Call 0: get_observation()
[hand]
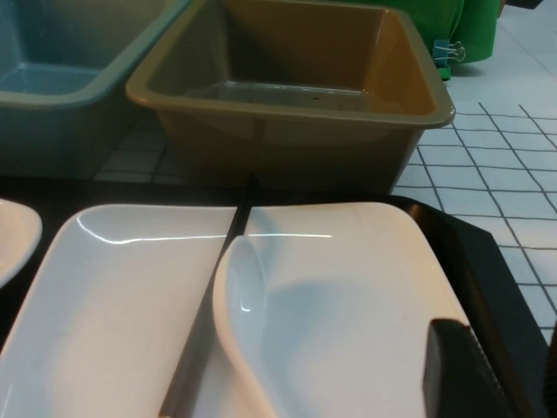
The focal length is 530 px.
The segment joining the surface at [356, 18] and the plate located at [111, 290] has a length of 41 cm.
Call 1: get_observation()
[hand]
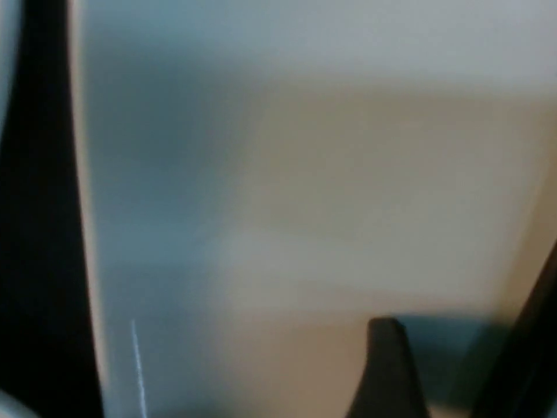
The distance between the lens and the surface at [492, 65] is 10 cm.
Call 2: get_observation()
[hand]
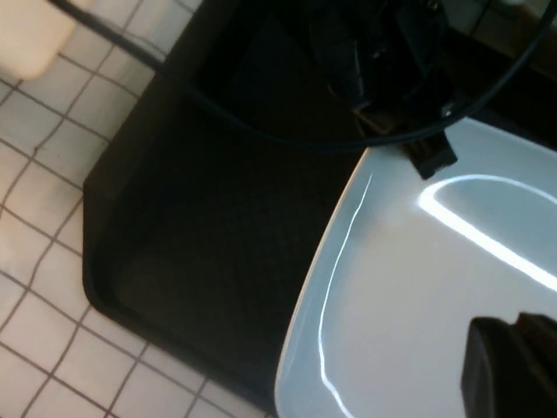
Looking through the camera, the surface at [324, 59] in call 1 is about 10 cm away.
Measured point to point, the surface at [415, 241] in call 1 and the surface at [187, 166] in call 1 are 5 cm apart.
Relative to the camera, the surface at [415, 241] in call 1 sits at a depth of 11 cm.
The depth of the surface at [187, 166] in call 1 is 11 cm.
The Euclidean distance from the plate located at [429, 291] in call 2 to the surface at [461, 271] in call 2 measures 3 cm.
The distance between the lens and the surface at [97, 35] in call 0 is 61 cm.
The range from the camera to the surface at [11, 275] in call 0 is 30 cm.
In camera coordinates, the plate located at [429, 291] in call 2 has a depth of 36 cm.
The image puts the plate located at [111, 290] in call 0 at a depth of 32 cm.
